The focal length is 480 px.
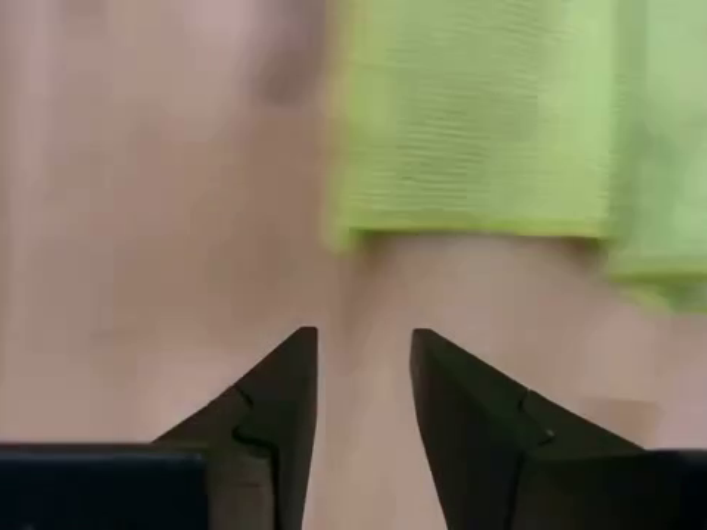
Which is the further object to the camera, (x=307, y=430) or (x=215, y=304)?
(x=215, y=304)

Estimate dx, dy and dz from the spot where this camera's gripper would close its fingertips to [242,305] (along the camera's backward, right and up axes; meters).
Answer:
(-0.018, -0.035, 0.009)

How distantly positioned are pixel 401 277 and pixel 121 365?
0.080 meters

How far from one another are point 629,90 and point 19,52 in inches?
6.55

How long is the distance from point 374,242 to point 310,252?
0.062 ft

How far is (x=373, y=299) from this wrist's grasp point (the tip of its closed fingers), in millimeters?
31

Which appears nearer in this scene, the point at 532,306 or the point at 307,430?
the point at 307,430

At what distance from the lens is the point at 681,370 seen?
18.4cm

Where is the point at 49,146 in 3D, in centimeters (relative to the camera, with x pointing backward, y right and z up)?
(-10.7, -7.1, 2.8)

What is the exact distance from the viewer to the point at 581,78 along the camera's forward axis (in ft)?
0.476

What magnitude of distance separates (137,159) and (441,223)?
8.2cm

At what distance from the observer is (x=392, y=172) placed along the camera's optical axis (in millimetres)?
132

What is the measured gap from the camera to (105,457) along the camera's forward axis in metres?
0.035

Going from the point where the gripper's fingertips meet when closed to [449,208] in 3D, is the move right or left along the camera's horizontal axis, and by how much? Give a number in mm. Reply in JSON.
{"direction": "right", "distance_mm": 23}

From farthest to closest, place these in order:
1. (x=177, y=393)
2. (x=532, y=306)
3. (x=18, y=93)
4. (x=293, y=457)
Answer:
(x=532, y=306) → (x=177, y=393) → (x=18, y=93) → (x=293, y=457)

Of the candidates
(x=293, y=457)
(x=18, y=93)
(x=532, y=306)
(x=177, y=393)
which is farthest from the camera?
(x=532, y=306)

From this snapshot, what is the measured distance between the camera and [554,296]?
0.159 meters

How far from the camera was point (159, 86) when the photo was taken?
112mm

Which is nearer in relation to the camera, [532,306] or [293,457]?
[293,457]

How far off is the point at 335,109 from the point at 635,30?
0.097 meters

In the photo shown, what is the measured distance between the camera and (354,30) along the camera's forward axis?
0.123 m

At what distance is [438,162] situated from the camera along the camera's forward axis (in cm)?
13.6

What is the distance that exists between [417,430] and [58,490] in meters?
0.132

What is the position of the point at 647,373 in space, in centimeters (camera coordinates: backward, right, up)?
(-17.9, 10.8, -4.0)

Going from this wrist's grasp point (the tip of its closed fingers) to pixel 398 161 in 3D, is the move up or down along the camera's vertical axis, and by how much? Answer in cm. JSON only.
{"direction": "up", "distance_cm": 4.9}

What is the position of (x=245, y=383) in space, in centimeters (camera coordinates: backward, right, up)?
(-7.5, -1.7, -1.9)

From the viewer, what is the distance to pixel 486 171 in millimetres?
140
